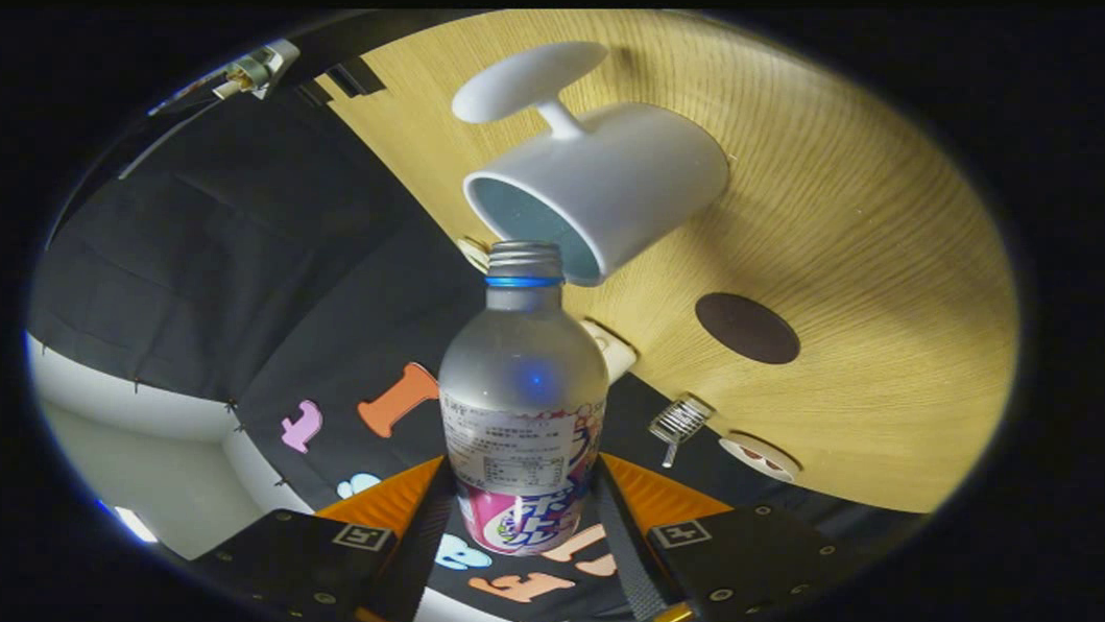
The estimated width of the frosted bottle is 57 millimeters.
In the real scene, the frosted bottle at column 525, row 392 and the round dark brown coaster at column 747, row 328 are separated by 181 millimeters, point to point.
